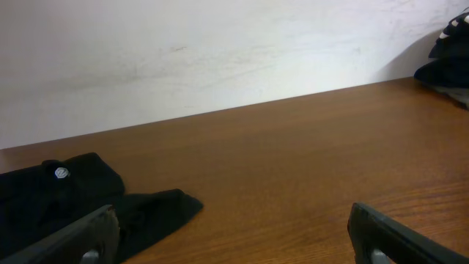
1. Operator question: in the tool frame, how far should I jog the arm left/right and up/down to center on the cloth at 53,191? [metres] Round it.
0.25 m left and 0.14 m down
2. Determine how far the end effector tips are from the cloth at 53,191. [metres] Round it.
0.34 m
